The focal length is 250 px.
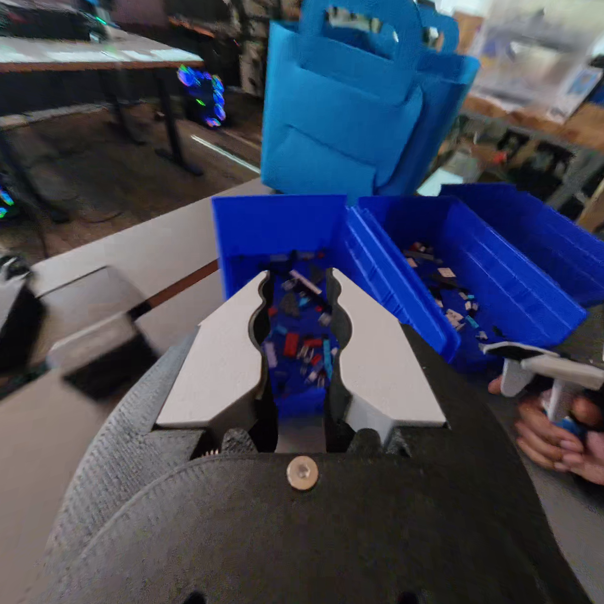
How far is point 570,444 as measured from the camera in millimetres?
254

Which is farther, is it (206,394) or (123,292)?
(123,292)

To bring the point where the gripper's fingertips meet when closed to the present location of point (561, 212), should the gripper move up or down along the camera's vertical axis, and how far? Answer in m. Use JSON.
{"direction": "up", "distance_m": 0.468}

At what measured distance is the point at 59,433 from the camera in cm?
24.7

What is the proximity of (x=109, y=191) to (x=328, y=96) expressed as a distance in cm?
211.4

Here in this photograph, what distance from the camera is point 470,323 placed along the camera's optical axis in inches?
16.33

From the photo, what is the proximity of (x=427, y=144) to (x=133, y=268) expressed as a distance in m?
0.486

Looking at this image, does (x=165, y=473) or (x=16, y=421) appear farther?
(x=16, y=421)

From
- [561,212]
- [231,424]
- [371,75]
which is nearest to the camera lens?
[231,424]

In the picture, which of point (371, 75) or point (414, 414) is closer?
point (414, 414)

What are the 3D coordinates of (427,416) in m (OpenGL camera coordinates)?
(0.032, -0.029, -0.064)

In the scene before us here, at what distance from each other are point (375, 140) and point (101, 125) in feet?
10.936

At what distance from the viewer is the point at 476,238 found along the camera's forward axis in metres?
0.445

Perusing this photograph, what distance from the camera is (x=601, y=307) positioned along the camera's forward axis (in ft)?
1.633

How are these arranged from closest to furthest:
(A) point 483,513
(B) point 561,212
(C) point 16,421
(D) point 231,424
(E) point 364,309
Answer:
(A) point 483,513
(D) point 231,424
(E) point 364,309
(C) point 16,421
(B) point 561,212

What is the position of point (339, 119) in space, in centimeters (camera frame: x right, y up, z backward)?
(6.1, 29.4, -40.8)

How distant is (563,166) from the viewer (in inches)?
68.67

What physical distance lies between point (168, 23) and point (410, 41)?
13.261ft

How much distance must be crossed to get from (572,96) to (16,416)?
1766mm

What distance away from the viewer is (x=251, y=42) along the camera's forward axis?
3456 mm

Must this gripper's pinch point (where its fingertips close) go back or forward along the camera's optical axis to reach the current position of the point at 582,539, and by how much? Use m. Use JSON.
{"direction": "forward", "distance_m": 0.107}

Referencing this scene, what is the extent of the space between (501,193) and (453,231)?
20.9 cm

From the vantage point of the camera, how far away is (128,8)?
250.0cm

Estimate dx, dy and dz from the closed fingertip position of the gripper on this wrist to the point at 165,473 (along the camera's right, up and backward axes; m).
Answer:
(-0.028, -0.052, 0.100)

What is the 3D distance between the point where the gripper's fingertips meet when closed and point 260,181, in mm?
540

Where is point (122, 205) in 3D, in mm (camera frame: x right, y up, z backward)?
(-1257, 677, -1778)

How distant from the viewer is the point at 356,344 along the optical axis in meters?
0.086
